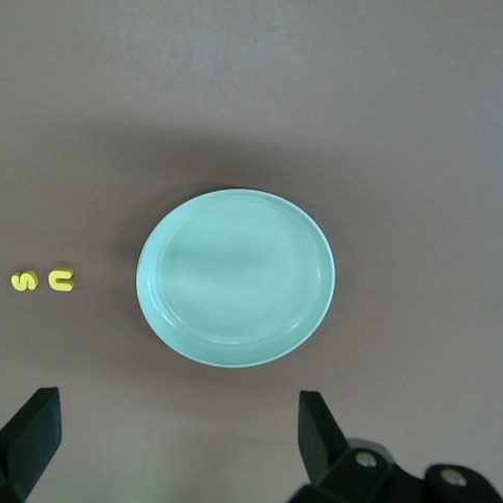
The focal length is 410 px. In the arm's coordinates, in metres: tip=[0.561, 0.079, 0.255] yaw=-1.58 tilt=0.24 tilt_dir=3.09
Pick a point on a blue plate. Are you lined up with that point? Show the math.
Blue plate: at (236, 269)
Spot straight below the gripper: (198, 223)
Offset right in the picture ≈ 0.038 m
Offset up in the picture ≈ -0.052 m
Picture right, in the arm's axes = (cos(yaw), sin(yaw)) = (cos(-1.58), sin(-1.58)) = (-0.009, -1.000)
Picture up, in the arm's axes = (-sin(yaw), cos(yaw)) = (1.000, -0.009)
Move = offset right * picture right + offset up * picture up = 0.038 * (-0.009, -1.000) + (-0.052) * (1.000, -0.009) = (-0.052, -0.038) m
Goal = tip + move = (0.561, 0.079) + (-0.052, -0.038) = (0.509, 0.041) m
Distance to move = sqrt((-0.052)^2 + (-0.038)^2) = 0.064 m
Lined up (within 0.02 m)? 0.064 >= 0.02, so no
